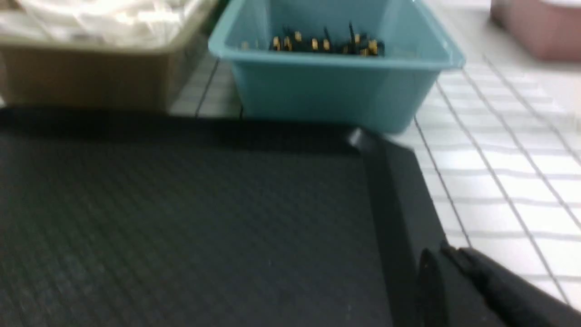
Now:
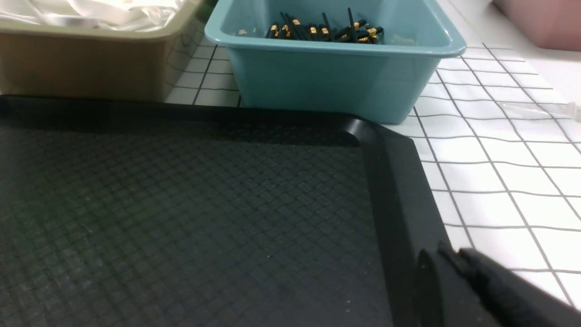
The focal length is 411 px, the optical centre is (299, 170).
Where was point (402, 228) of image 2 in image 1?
[402, 234]
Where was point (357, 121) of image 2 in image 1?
[358, 132]
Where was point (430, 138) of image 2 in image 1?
[430, 147]
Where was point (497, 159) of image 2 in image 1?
[498, 166]
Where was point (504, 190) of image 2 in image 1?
[504, 197]
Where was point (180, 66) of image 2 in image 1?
[183, 78]
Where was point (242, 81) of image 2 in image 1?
[244, 93]
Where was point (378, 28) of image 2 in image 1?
[379, 41]
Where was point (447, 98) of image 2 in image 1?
[447, 108]
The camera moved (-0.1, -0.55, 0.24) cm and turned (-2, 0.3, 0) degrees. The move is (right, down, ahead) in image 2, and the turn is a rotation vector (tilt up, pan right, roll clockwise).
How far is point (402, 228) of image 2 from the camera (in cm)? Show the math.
Match in image 1: (402, 234)
Lens distortion: small
Corrected for the turn = (402, 234) rotated by (2, -0.3, 0) degrees = (399, 219)
Parallax in y = 219 - 228 = -9 px, too small to triangulate
Estimated depth ≈ 28.7 cm
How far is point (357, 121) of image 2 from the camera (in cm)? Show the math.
Match in image 1: (358, 132)
Lens distortion: small
Corrected for the turn = (358, 132) rotated by (2, -0.3, 0) degrees = (356, 118)
Parallax in y = 118 - 121 = -3 px, too small to triangulate
Estimated depth ≈ 41.0 cm
